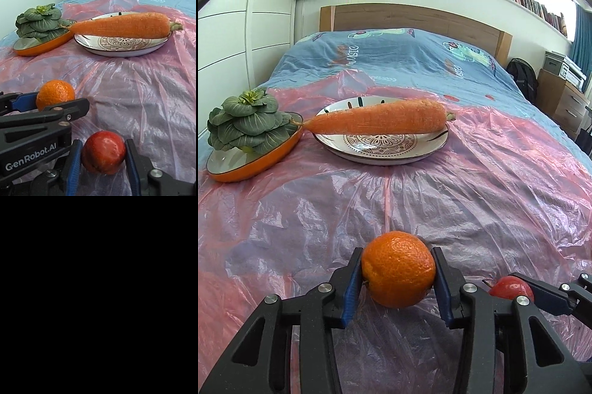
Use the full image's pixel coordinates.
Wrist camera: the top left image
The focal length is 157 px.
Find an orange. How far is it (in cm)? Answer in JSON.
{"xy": [55, 94], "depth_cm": 13.9}
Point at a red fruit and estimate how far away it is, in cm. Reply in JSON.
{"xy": [104, 155], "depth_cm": 9.7}
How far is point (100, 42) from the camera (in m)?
0.27
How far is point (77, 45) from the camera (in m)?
0.28
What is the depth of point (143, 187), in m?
0.07
